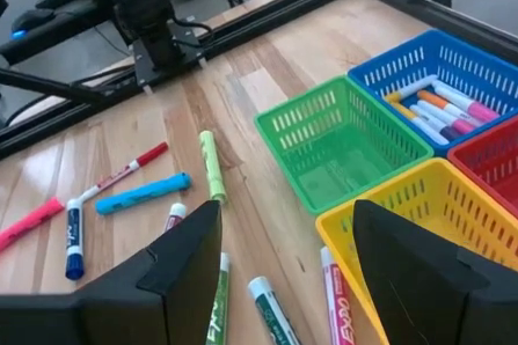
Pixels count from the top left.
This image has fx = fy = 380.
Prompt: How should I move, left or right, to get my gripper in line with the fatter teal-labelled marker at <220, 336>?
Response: left

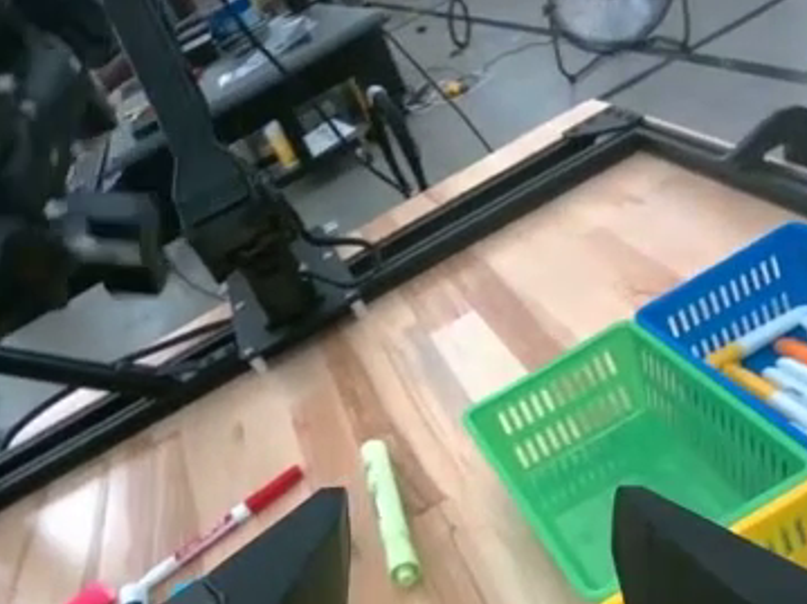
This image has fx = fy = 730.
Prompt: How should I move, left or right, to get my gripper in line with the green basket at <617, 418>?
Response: right

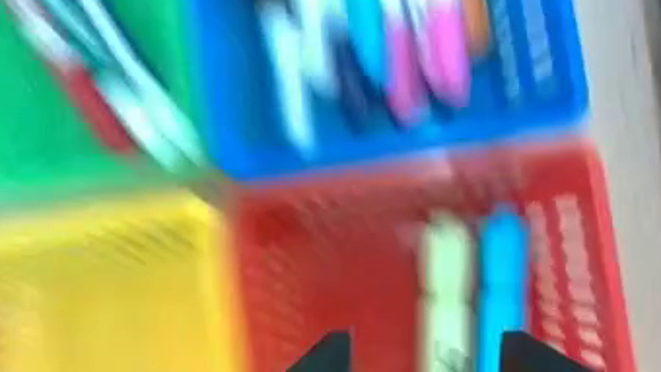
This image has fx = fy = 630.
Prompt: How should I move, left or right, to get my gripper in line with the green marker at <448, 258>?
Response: right

